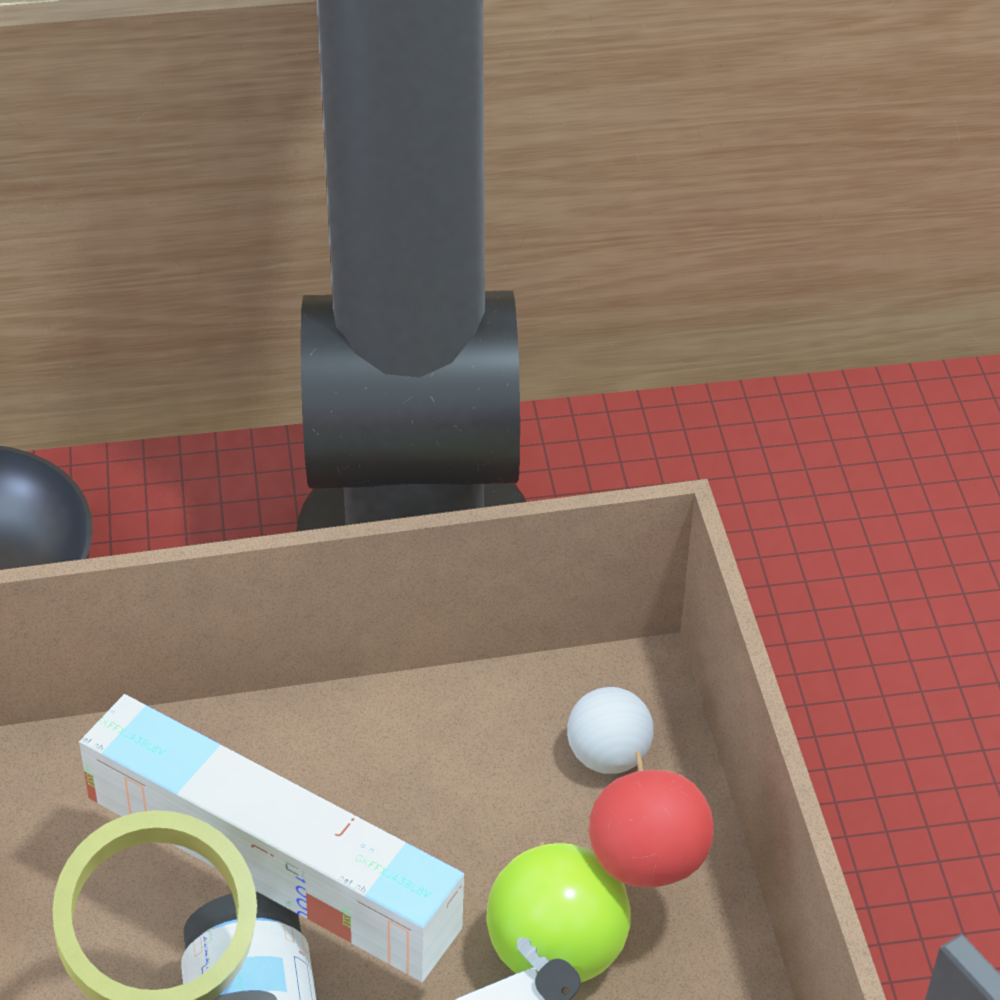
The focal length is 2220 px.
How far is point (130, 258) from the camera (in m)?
1.34
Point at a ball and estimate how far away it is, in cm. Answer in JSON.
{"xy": [610, 730], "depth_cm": 118.6}
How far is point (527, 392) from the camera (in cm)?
147.0
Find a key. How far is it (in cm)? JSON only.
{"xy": [551, 973], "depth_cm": 106.9}
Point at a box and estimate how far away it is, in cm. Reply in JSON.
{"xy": [281, 836], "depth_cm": 106.1}
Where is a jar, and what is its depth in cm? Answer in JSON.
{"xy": [267, 955], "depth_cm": 106.8}
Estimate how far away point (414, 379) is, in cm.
116.9
